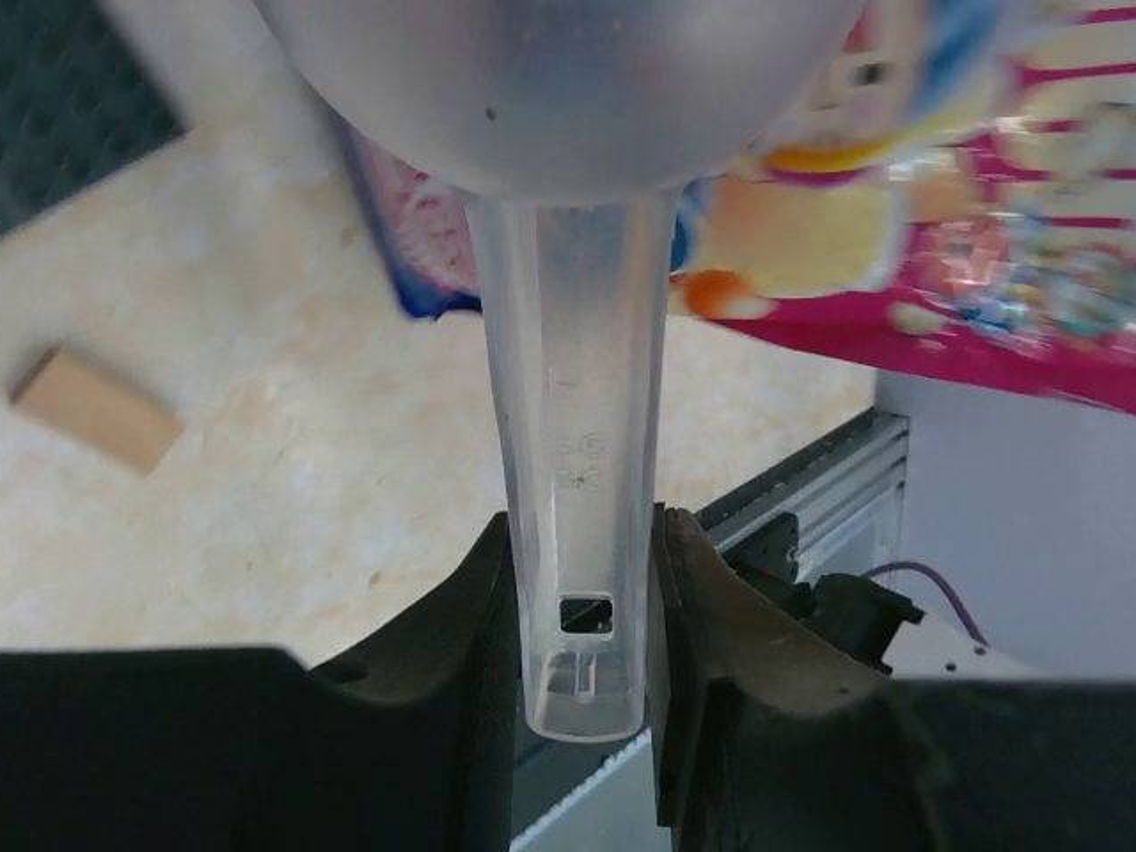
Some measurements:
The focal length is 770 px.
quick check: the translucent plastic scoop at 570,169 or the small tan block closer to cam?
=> translucent plastic scoop
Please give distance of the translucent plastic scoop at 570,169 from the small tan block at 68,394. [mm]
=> 265
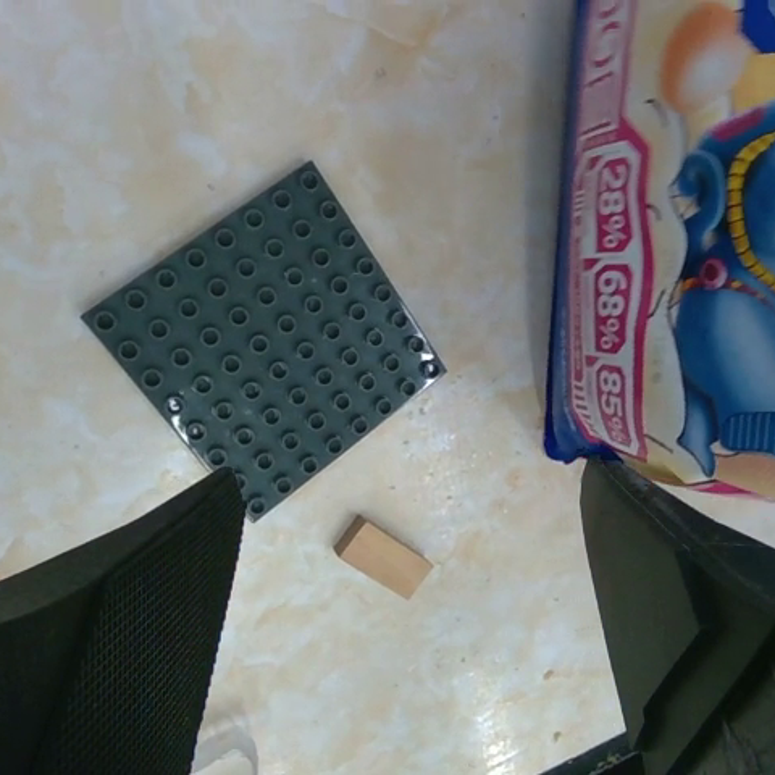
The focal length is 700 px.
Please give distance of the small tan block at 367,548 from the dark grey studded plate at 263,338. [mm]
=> 124
